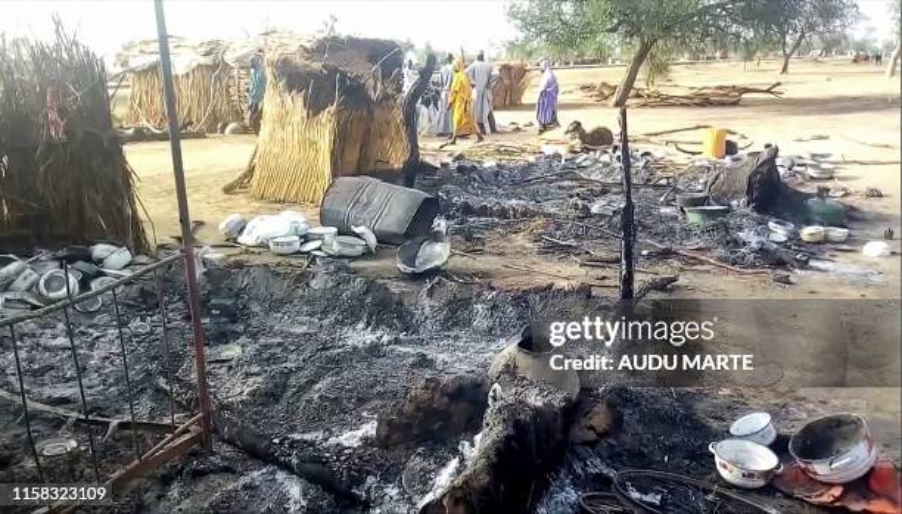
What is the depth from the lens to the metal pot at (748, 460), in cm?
308.2
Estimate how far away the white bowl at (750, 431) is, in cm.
330.7
